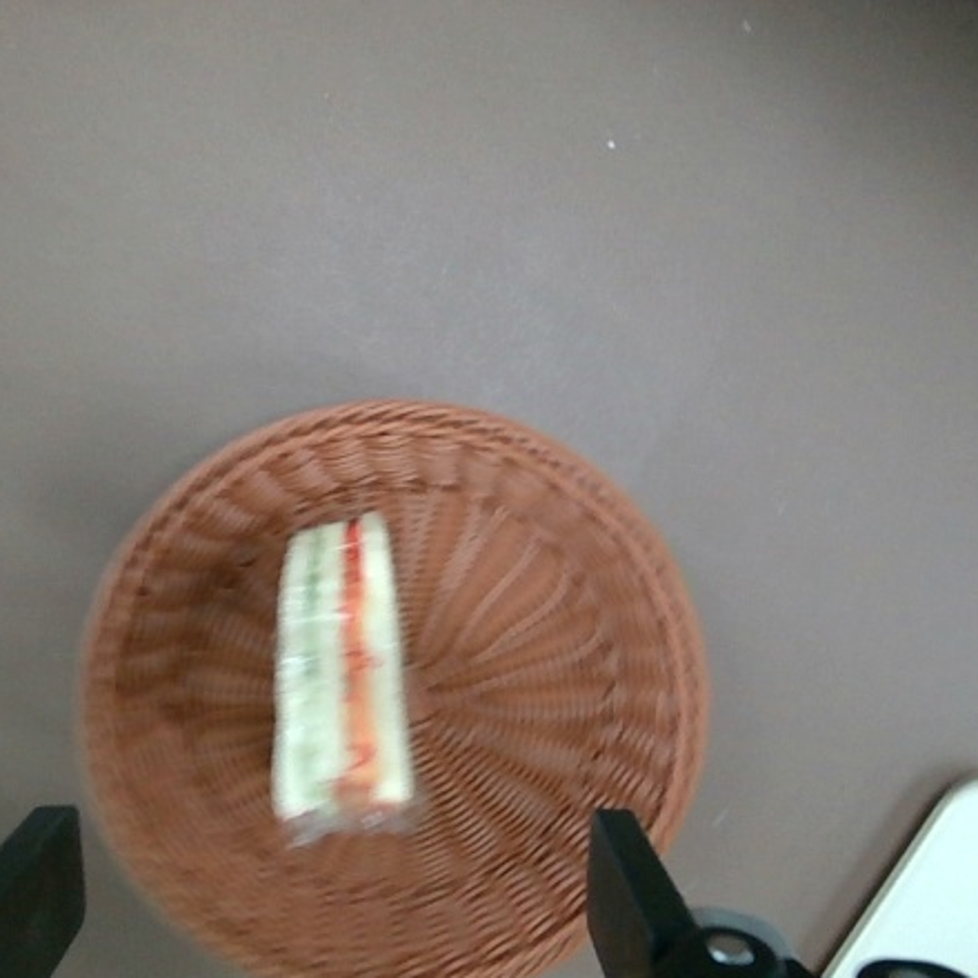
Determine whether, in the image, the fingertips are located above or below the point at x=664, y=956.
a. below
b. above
b.
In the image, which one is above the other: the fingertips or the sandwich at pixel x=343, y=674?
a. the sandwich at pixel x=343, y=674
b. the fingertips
a.
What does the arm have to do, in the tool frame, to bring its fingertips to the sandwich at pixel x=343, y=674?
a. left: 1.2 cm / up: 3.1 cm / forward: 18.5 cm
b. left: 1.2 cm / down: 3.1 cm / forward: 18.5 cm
b.
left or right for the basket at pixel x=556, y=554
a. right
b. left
a.
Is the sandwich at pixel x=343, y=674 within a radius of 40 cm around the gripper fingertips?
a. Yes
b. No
a.
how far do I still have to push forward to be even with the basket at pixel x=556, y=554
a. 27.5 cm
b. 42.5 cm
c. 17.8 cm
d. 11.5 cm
a.
